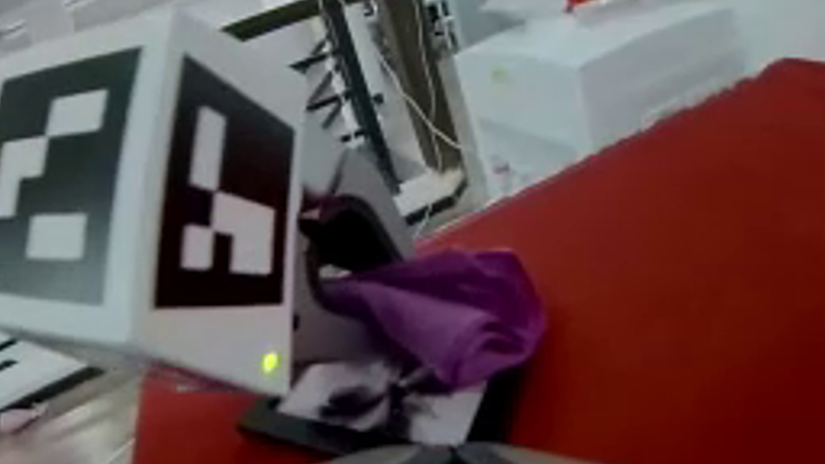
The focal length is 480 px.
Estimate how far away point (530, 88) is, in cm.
57.5
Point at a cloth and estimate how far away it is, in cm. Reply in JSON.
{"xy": [459, 317], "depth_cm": 20.4}
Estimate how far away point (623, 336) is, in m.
0.259
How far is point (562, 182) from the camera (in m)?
0.437
